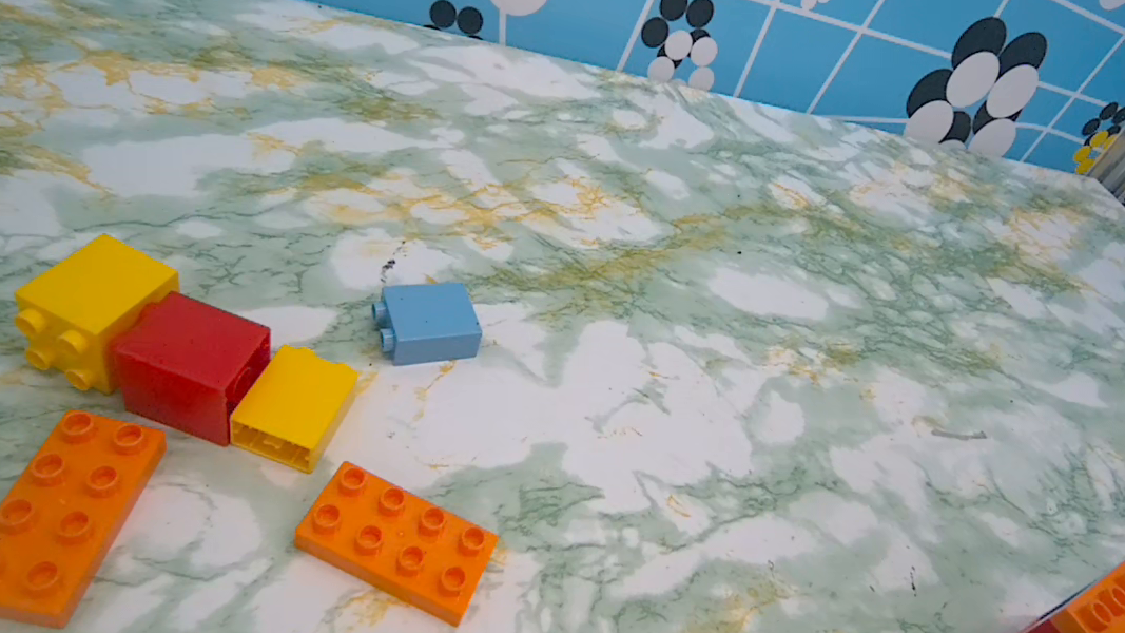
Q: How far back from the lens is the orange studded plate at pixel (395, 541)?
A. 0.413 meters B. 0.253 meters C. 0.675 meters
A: B.
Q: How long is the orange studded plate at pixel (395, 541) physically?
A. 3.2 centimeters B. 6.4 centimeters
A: B.
